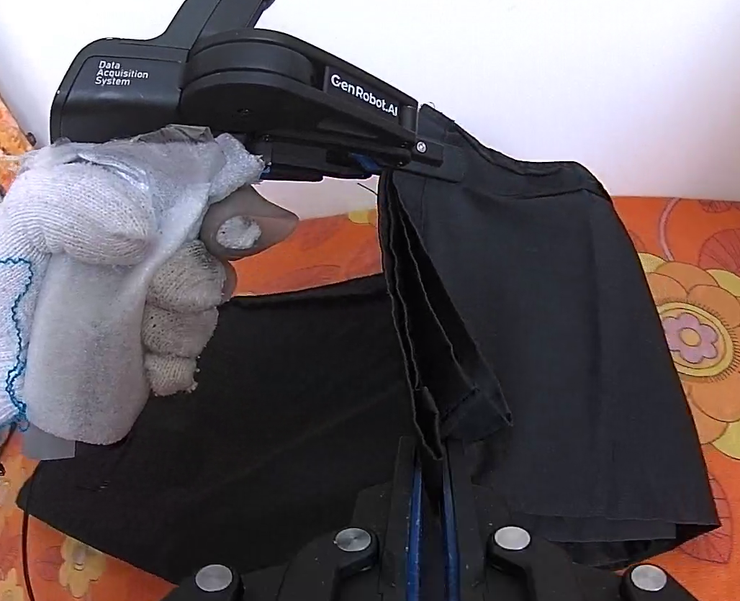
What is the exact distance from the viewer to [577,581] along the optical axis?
2.23 inches

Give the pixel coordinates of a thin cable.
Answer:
(30, 590)

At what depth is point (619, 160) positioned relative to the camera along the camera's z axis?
32.5 centimetres

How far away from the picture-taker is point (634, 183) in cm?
33.3

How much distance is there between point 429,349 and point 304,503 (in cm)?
13.3

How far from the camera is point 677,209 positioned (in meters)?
0.310

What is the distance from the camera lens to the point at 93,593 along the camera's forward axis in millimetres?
210

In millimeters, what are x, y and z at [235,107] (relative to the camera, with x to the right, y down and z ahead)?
(-38, -54, 112)

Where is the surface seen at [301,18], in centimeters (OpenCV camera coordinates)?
(-6.4, -23.8, 31.7)

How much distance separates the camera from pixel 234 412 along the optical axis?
0.280m

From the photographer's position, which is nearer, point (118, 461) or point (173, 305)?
point (173, 305)

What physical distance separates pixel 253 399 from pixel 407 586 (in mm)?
237

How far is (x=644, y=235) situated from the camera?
0.299m

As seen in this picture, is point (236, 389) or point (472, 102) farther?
point (472, 102)

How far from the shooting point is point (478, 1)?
27.4cm

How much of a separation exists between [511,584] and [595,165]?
0.364 metres

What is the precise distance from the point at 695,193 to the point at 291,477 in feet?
1.311

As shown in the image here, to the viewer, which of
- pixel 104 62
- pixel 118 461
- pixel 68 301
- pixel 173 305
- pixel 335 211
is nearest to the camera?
pixel 104 62

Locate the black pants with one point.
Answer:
[537, 332]
